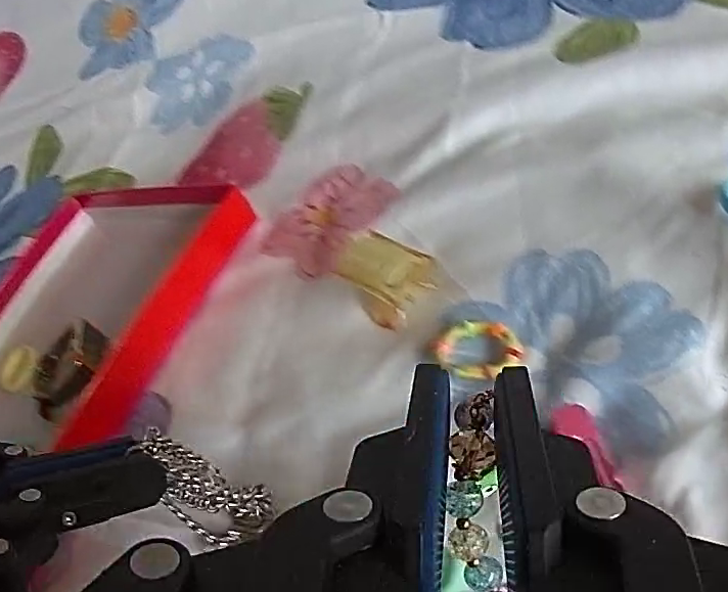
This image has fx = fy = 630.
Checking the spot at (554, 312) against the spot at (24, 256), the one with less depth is the spot at (554, 312).
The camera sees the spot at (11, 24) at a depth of 65 cm.
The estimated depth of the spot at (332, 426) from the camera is 26 cm.
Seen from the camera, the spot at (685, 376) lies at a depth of 21 cm.
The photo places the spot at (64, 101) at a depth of 60 cm.
